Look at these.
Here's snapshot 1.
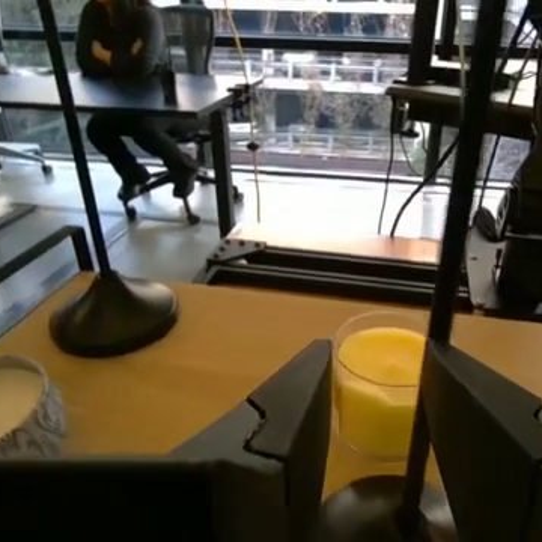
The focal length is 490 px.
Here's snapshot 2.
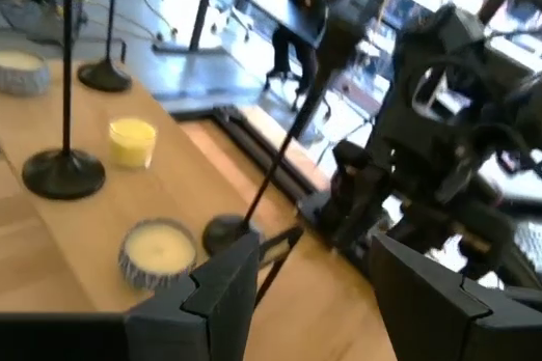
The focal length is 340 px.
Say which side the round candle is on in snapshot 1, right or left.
right

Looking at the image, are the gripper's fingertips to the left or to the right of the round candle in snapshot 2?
right

